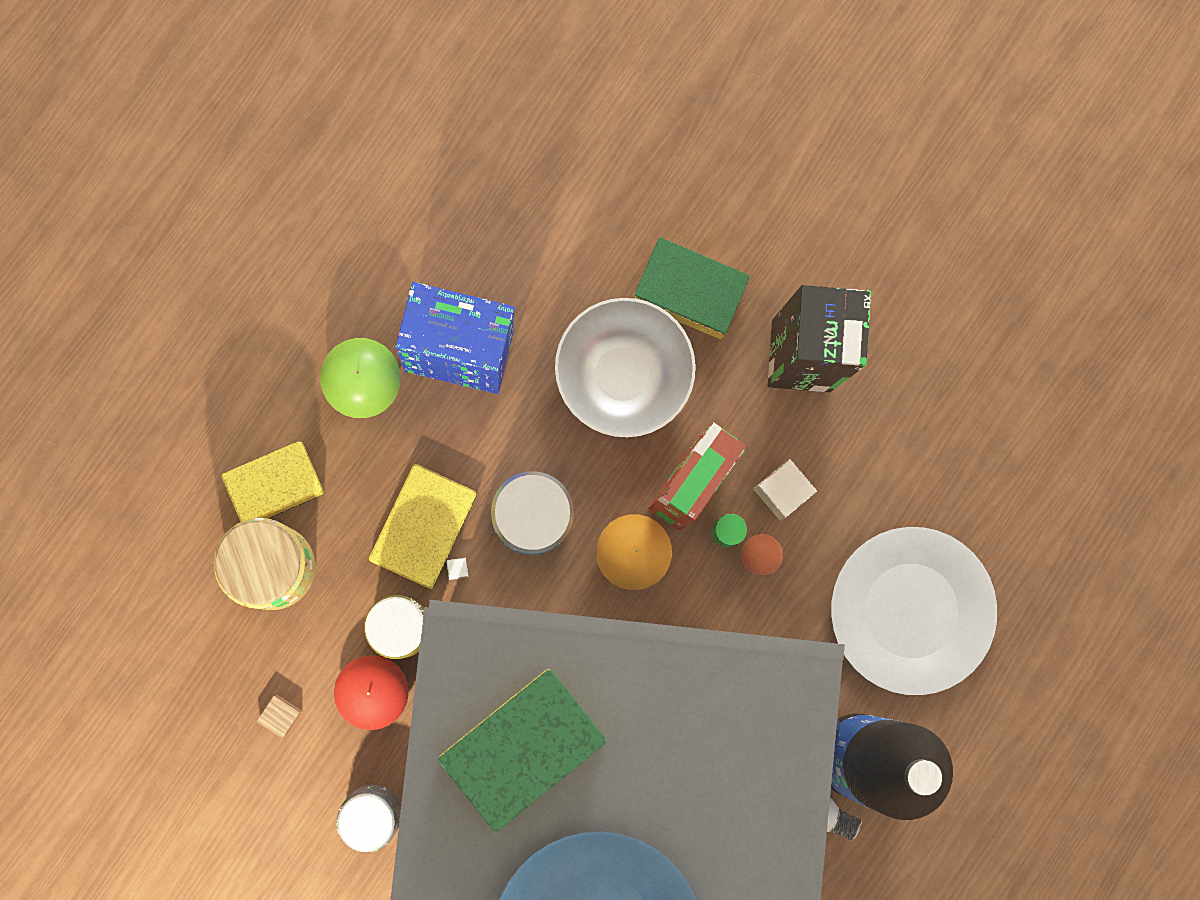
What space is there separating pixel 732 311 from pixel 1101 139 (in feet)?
1.498

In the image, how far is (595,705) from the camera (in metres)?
1.419

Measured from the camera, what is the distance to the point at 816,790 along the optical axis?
1.421 meters

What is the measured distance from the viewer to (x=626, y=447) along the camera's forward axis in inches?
77.47

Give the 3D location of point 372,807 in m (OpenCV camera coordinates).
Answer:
(-0.221, 0.348, 1.820)

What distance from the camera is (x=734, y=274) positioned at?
195.2 centimetres

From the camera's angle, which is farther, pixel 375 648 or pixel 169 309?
pixel 169 309

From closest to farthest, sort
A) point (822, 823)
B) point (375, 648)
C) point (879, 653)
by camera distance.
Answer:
point (822, 823), point (375, 648), point (879, 653)

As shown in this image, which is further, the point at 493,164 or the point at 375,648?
the point at 493,164

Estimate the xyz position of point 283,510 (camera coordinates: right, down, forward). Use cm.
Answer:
(-32.6, 6.2, 192.8)

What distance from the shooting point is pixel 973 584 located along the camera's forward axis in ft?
6.430

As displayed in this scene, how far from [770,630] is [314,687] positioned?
476mm

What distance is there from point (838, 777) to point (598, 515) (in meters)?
0.368

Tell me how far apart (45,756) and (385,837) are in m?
0.372

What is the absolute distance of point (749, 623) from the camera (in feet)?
6.417

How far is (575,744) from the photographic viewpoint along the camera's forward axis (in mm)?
1385

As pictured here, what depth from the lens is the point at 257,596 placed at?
5.912 feet
